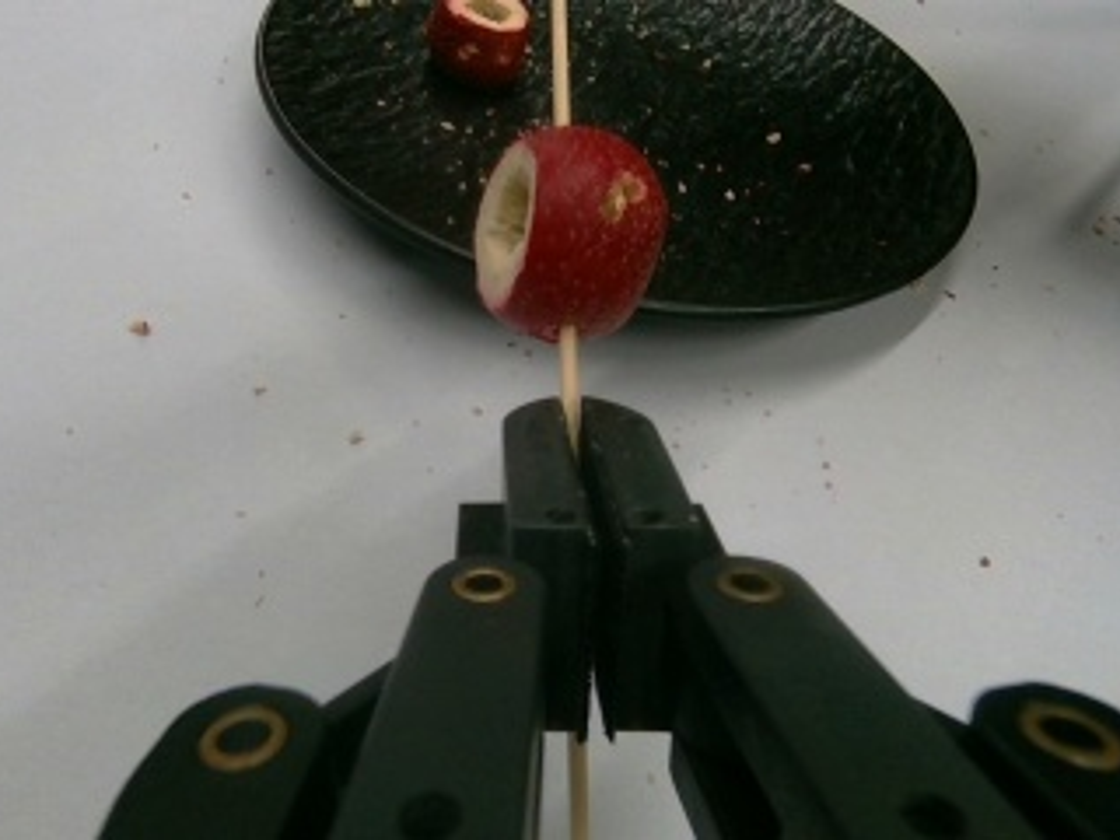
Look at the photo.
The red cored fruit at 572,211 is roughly 2.4 centimetres across.
